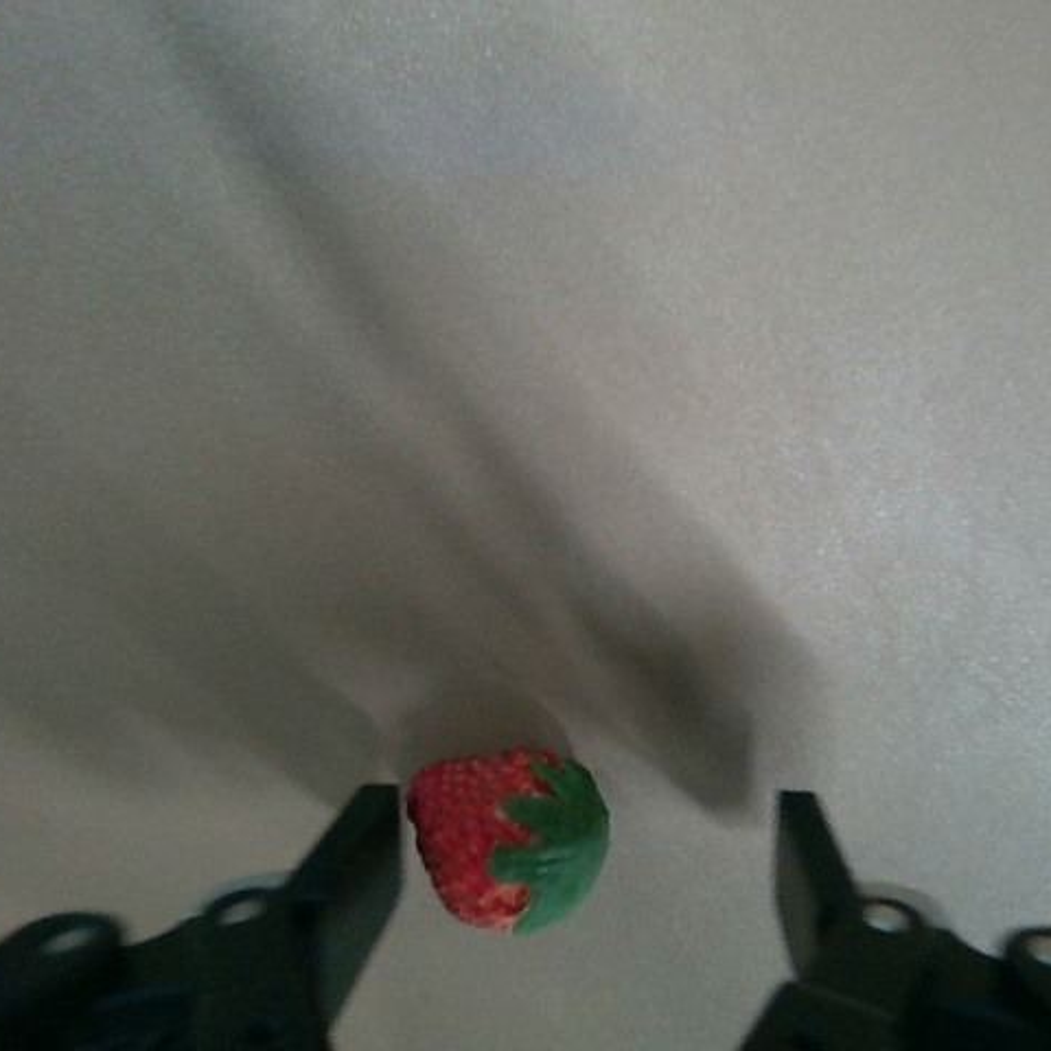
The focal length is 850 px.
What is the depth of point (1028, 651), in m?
0.15
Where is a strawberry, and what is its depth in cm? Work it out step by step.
Location: (509, 841)
Endpoints: (421, 855), (607, 827)
Apparent span = √((607 − 421)² + (855 − 827)²) = 188 px
True span ≈ 3.1 cm
Depth = focal length × true span ÷ apparent span = 850 × 3.1 ÷ 188 = 14.0 cm
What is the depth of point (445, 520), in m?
0.14
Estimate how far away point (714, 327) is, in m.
0.14
